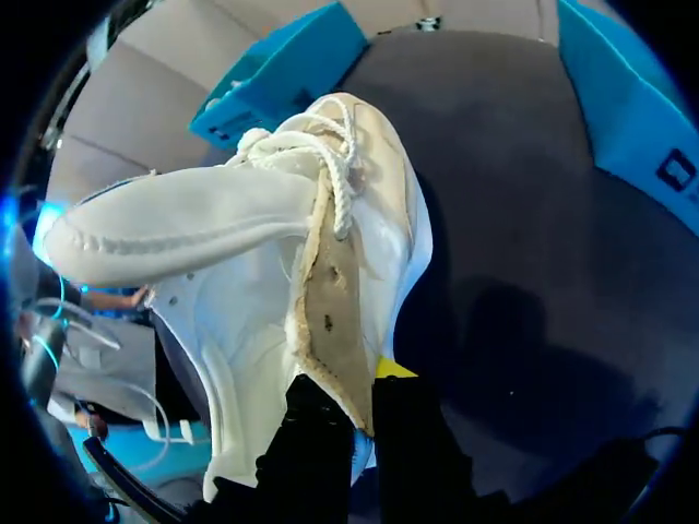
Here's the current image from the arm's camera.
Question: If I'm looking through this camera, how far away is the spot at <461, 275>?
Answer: 192 mm

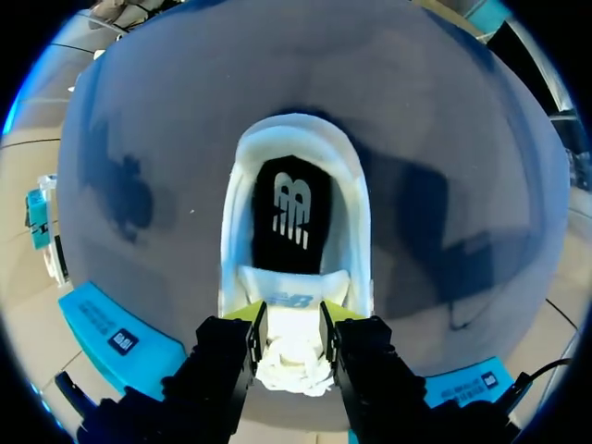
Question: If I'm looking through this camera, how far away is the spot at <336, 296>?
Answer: 116 mm

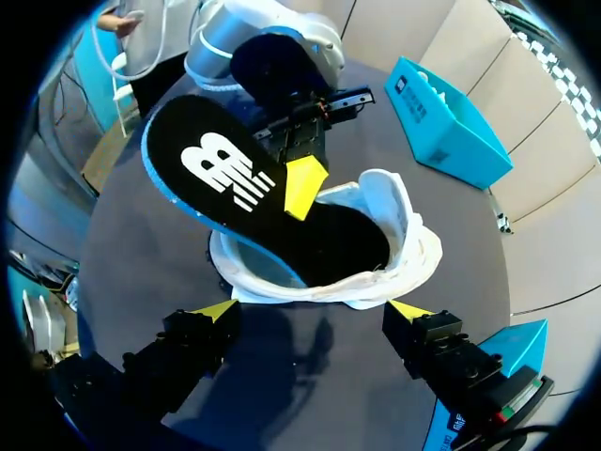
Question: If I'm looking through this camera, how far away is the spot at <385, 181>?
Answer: 124 mm

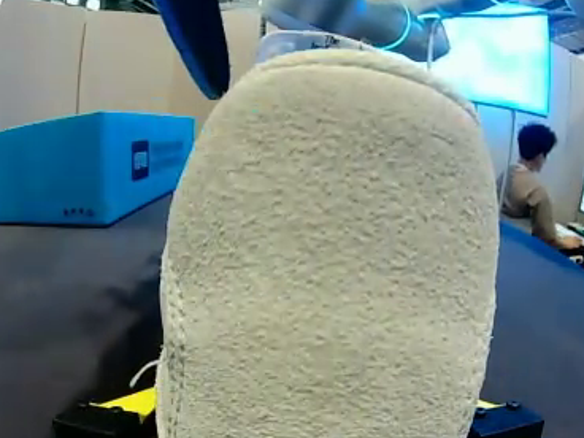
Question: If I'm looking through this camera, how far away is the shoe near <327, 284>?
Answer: 51 mm

